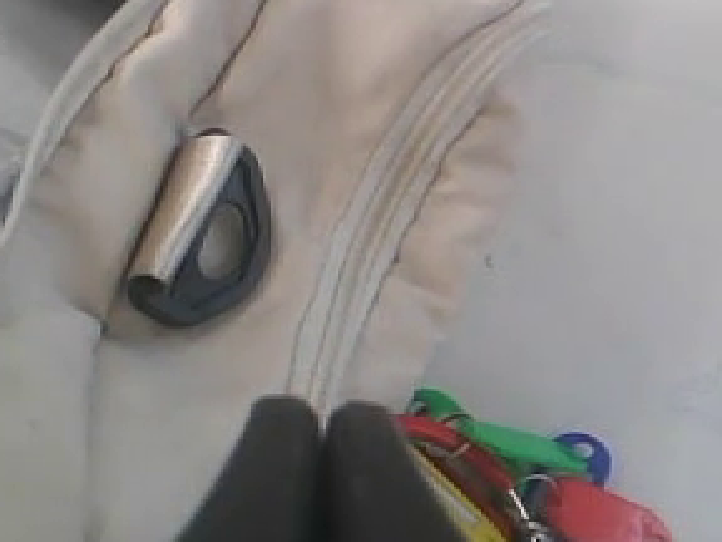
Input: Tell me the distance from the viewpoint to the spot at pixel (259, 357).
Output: 28.0 cm
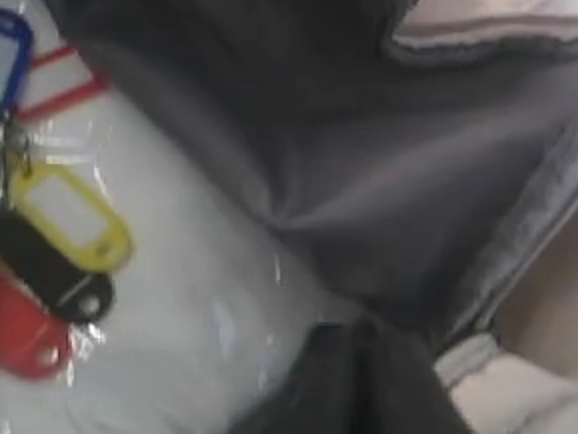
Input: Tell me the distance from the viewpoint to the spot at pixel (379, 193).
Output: 29.9 cm
